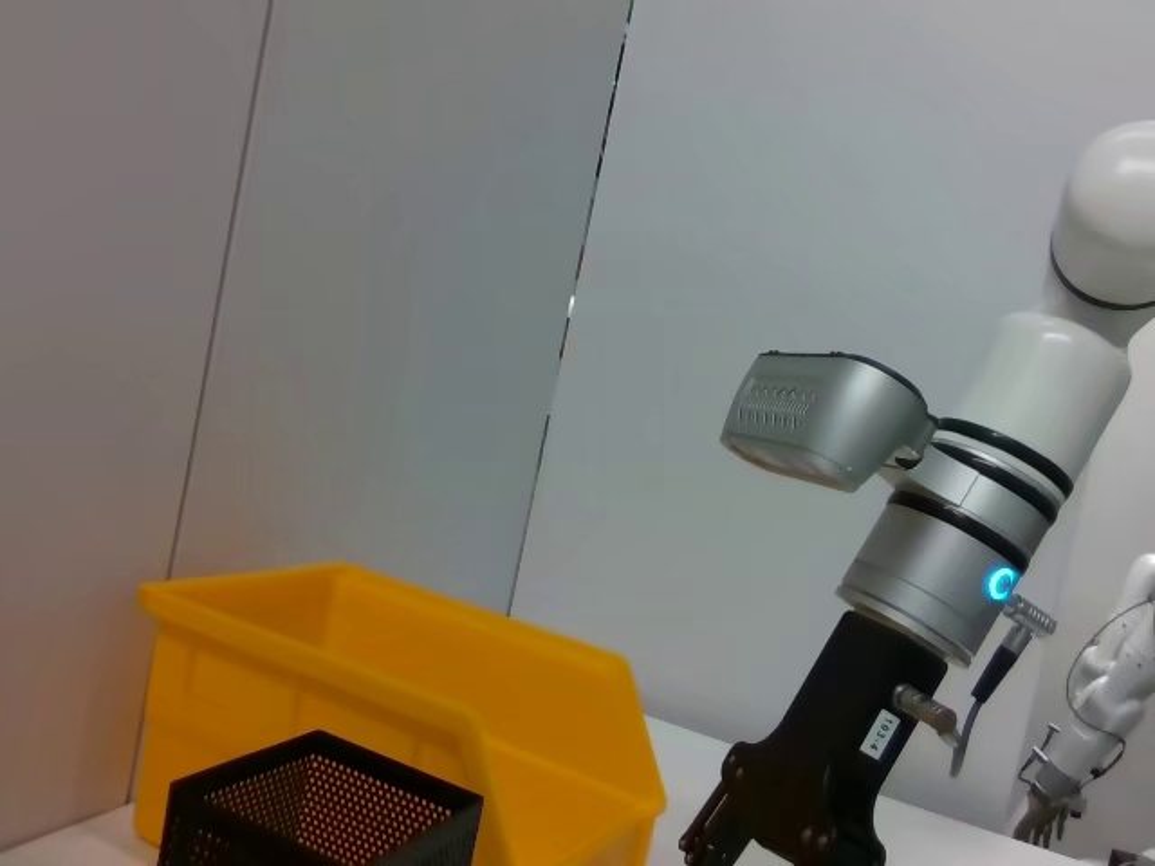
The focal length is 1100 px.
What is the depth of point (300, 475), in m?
0.61
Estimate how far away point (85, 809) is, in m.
0.52
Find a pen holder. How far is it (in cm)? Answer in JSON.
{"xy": [316, 803], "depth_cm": 39.2}
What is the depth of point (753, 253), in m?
0.84
